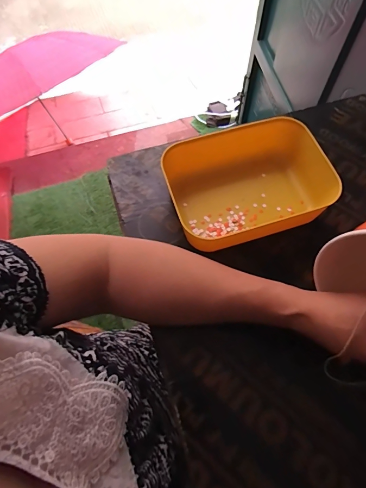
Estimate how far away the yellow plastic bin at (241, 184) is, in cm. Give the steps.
Edge pixels: (173, 204), (328, 158)
Real span ≈ 20.2 cm
Span in the image = √((328 − 173)² + (204 − 158)²) = 162 px
Focal length ≈ 320 px
Depth = focal length × real span ÷ span in the image = 320 × 20.2 ÷ 162 = 39.9 cm
